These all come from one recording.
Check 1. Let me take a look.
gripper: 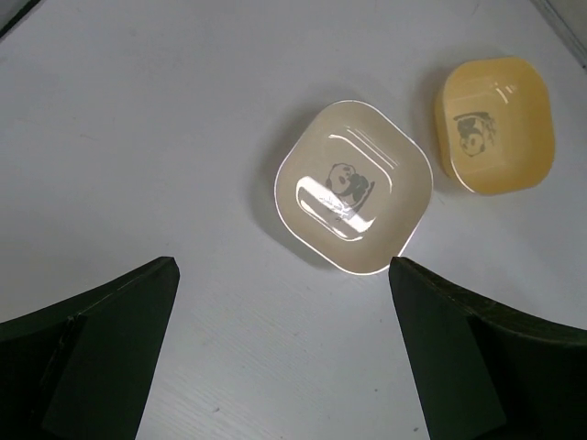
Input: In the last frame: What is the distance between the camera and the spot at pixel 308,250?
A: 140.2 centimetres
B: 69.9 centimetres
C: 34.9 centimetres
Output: C
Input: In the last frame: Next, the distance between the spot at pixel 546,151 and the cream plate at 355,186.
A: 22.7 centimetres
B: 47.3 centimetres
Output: A
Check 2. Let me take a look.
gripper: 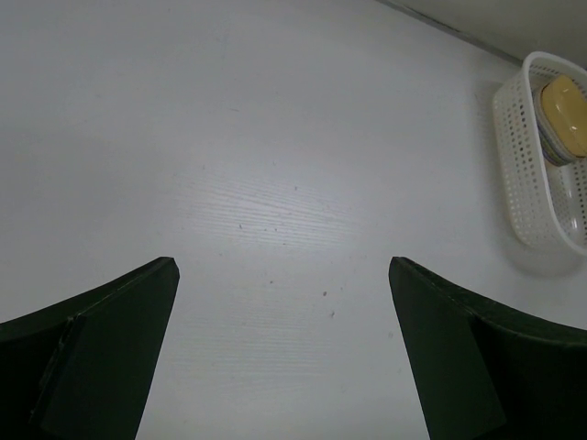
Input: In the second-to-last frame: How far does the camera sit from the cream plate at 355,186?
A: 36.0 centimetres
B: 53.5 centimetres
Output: A
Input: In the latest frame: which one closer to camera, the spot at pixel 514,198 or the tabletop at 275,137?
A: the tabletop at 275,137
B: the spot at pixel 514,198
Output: A
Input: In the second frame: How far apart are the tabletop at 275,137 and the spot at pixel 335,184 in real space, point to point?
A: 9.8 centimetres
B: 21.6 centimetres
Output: A
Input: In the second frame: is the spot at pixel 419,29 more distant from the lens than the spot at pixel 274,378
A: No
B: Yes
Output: B
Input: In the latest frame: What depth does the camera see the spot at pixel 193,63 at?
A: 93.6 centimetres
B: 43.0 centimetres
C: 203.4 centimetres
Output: B
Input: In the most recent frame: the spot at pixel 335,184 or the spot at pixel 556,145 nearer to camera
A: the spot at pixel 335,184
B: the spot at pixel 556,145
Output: A
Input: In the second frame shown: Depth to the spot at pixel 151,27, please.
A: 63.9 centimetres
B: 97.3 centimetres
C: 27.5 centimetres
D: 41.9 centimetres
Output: D
